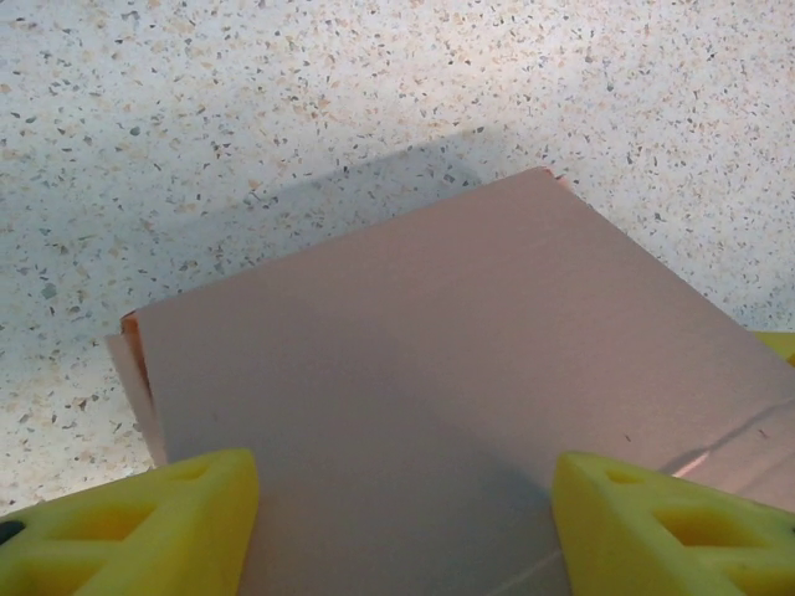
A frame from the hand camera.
From the end effector fingertips to the paper box at <406, 369> it is 28 mm.
